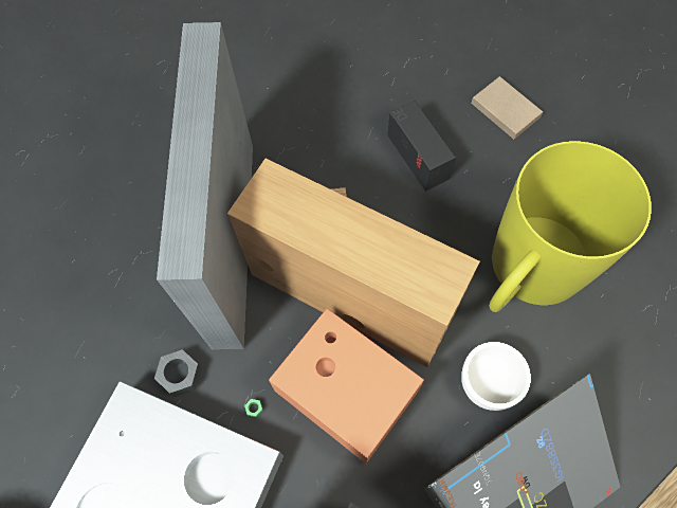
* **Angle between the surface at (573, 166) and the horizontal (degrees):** 88°
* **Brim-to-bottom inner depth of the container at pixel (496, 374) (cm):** 2.3cm
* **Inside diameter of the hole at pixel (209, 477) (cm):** 3.8cm
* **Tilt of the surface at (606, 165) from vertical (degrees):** 1°
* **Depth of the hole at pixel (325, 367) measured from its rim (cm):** 1.1cm
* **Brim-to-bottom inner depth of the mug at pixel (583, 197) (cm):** 11.5cm
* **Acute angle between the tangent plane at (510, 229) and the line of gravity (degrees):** 2°
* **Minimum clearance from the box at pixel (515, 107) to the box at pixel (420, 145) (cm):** 6.6cm
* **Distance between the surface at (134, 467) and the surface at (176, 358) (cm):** 9.1cm
